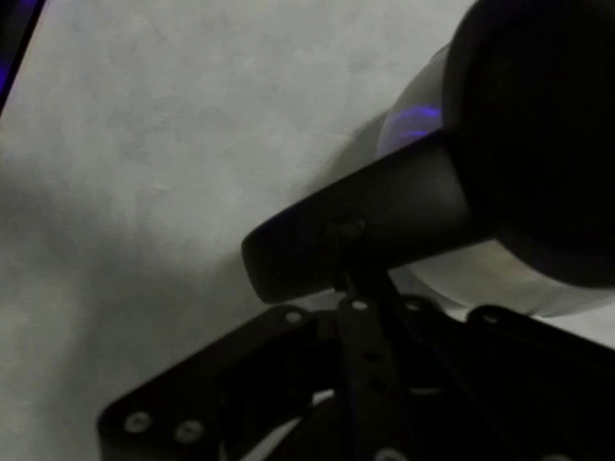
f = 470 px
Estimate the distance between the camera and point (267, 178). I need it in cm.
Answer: 41.8
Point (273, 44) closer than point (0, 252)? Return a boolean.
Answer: True
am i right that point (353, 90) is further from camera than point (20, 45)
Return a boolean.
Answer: False
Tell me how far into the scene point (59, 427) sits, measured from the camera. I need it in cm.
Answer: 47.2
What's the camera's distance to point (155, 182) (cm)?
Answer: 44.5
